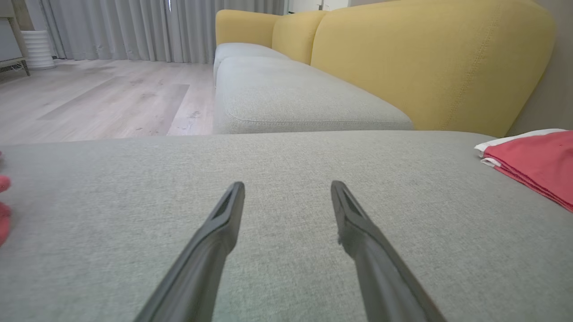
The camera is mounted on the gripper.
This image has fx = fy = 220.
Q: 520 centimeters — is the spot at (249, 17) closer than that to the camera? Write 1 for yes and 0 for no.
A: 1
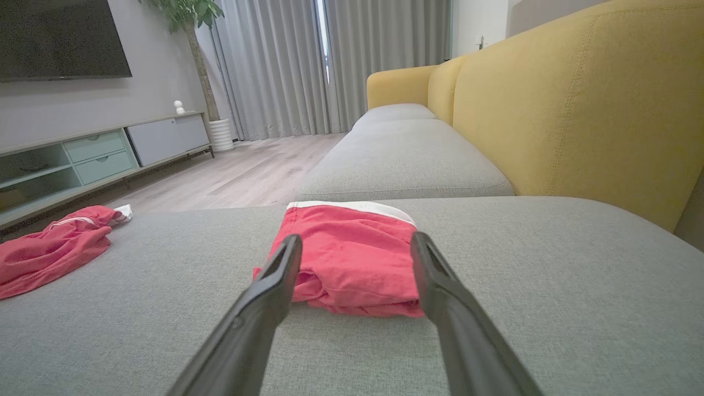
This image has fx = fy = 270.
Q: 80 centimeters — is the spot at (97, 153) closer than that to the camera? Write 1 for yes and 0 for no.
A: 0
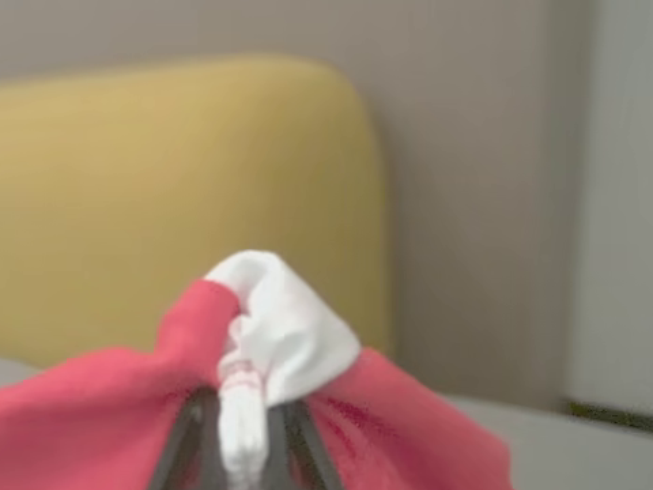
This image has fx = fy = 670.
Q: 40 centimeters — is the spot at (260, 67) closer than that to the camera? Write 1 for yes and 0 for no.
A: 0
